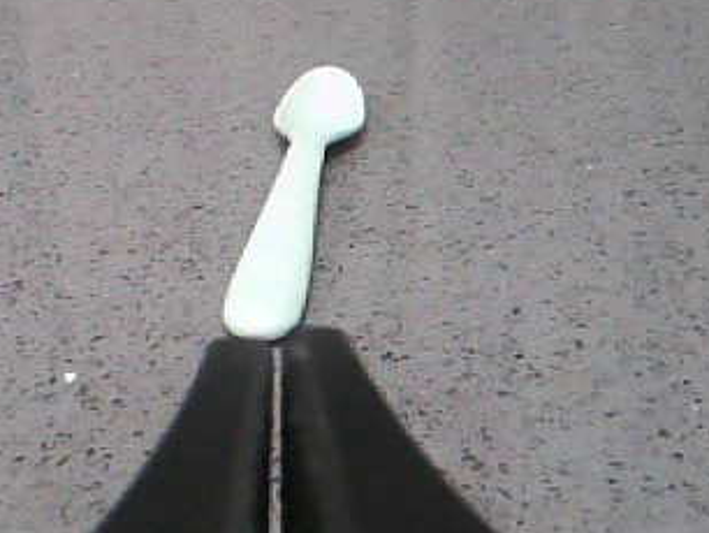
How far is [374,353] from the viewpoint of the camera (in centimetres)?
30.6

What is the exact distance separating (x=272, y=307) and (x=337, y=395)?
0.210m

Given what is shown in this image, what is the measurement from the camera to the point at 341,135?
0.398 m

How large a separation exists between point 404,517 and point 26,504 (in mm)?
193

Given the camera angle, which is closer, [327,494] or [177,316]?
[327,494]

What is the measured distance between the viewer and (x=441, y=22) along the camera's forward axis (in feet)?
1.684

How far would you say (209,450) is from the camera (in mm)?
94

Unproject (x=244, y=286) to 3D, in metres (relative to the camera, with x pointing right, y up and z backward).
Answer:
(-0.030, -0.006, -0.319)

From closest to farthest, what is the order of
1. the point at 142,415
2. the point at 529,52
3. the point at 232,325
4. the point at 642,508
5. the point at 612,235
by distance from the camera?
the point at 642,508 < the point at 142,415 < the point at 232,325 < the point at 612,235 < the point at 529,52

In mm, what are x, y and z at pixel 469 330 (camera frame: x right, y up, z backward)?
(30, -17, -314)

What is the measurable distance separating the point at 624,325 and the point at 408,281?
5.9 cm

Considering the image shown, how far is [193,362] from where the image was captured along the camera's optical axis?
0.987 feet

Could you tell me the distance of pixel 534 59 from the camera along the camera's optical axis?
474mm

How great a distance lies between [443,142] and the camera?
0.410 meters

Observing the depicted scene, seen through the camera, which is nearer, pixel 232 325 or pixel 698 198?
pixel 232 325

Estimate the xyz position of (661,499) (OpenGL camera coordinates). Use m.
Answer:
(0.065, -0.049, -0.264)

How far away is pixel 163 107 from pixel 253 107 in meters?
0.035

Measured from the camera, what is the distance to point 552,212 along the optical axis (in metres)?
0.367

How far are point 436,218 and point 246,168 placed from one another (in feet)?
0.231

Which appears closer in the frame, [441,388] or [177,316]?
[441,388]

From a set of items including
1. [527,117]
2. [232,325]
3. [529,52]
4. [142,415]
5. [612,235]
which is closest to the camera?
[142,415]

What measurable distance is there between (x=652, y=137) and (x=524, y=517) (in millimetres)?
194

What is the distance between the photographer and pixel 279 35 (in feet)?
1.638
